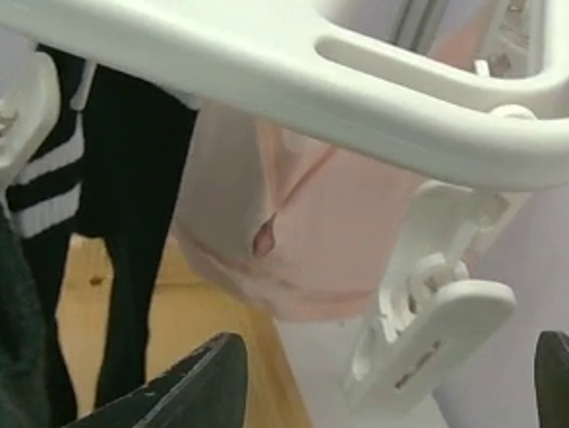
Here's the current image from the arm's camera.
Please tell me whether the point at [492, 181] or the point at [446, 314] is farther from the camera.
point at [446, 314]

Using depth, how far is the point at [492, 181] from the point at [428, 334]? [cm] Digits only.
4.3

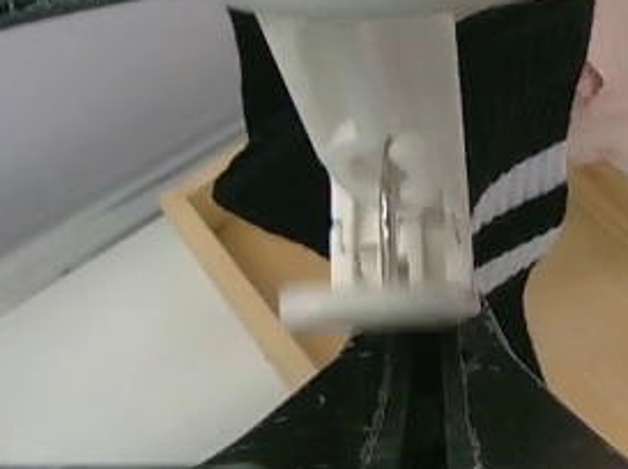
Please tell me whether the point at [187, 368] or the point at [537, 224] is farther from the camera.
point at [187, 368]

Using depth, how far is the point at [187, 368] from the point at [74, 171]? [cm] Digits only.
21.3

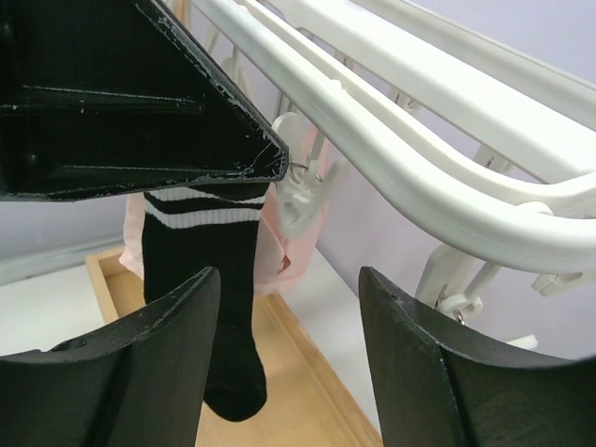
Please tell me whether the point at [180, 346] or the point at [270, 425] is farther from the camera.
point at [270, 425]

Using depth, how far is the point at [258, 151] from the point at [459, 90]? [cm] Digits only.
7.3

